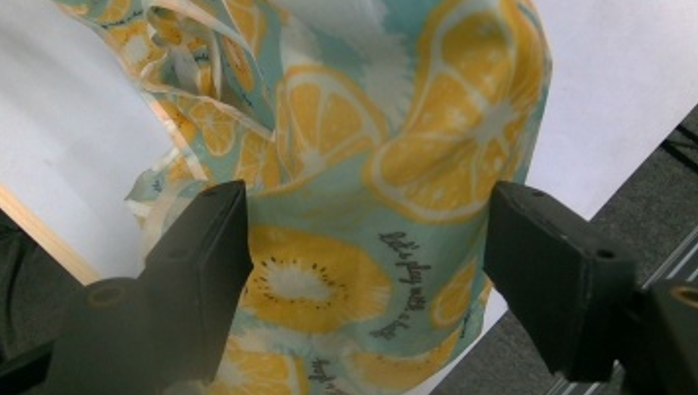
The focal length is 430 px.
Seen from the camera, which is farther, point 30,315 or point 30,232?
point 30,315

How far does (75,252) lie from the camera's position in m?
0.314

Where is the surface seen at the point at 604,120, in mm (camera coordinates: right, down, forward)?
(192, -58, 327)

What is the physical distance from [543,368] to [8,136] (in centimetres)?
113.3

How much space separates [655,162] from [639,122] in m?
0.842

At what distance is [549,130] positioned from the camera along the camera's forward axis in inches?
12.77

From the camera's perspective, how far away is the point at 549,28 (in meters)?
0.322

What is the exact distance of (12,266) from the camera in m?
0.445

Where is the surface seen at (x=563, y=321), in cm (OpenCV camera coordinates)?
(3.7, 2.1, 7.6)

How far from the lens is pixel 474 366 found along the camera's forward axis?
1.052 meters

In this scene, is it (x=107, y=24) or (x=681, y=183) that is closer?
(x=107, y=24)

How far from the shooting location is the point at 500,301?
1.054ft

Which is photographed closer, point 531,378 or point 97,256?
point 97,256

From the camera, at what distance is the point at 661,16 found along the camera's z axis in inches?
12.81

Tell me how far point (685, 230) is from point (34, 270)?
1.265m

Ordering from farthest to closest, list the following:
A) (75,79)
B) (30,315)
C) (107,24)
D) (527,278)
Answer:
1. (30,315)
2. (75,79)
3. (107,24)
4. (527,278)

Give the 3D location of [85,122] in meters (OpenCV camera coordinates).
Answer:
(-0.197, -0.056, 0.307)

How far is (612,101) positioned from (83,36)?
399 mm

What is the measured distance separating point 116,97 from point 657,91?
40.6 cm

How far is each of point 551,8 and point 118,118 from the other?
0.333 metres

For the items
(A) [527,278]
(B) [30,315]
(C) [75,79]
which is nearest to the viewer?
(A) [527,278]

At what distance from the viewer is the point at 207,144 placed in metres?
0.291

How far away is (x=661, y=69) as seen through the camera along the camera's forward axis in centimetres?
32.8
